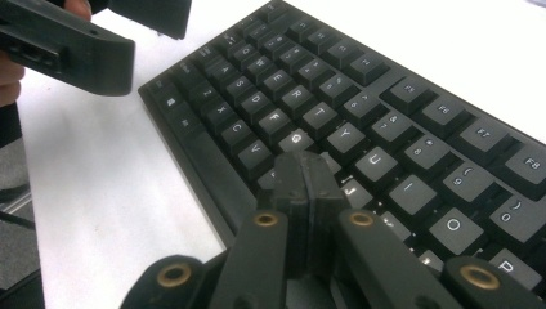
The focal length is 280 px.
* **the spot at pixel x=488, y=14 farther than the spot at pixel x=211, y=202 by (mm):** 47
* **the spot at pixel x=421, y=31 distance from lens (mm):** 189
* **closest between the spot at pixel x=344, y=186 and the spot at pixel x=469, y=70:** spot at pixel x=344, y=186
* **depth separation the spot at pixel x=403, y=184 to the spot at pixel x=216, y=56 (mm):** 78
